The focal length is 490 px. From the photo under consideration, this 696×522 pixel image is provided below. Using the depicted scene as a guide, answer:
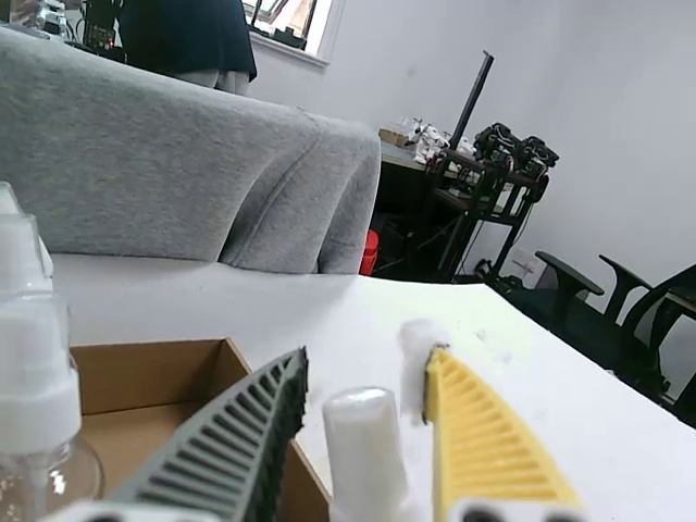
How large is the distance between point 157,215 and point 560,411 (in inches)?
17.06

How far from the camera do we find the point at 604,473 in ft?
1.33

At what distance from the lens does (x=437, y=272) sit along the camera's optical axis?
85.86 inches

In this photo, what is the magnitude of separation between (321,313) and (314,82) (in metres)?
2.08

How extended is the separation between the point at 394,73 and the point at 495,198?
3.071 feet

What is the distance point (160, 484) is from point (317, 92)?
8.187 feet

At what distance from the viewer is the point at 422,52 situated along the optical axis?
8.262ft

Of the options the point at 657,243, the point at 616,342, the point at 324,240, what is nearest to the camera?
the point at 324,240

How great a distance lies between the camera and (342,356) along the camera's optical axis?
46.9 cm

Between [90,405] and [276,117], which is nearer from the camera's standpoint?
[90,405]

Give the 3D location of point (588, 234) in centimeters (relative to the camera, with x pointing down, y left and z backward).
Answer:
(-14.3, -120.6, -247.9)

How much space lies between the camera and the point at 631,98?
2355 mm

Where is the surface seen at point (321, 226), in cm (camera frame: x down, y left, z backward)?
(-4.3, 3.3, -57.9)

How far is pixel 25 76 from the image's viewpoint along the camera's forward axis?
0.37 metres

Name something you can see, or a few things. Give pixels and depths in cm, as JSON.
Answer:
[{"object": "grey cushion", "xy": [164, 175], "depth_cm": 45.8}, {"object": "box", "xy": [143, 364], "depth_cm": 31.5}]

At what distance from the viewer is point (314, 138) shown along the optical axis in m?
0.50

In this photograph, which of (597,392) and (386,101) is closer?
(597,392)

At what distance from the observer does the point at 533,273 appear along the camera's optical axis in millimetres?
2719
